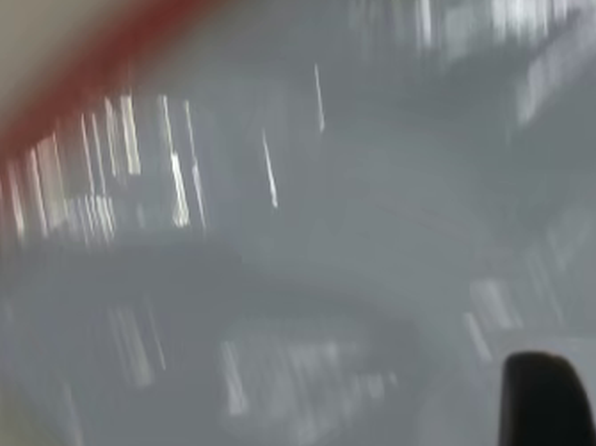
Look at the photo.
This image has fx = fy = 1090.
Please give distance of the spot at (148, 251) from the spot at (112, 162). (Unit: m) 0.025 m.
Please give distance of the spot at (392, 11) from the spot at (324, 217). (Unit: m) 0.061 m.
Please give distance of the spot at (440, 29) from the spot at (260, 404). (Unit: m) 0.115 m.
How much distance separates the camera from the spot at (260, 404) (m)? 0.288 m.
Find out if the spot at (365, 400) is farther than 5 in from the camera Yep.
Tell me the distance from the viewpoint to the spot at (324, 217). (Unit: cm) 29.4 cm.
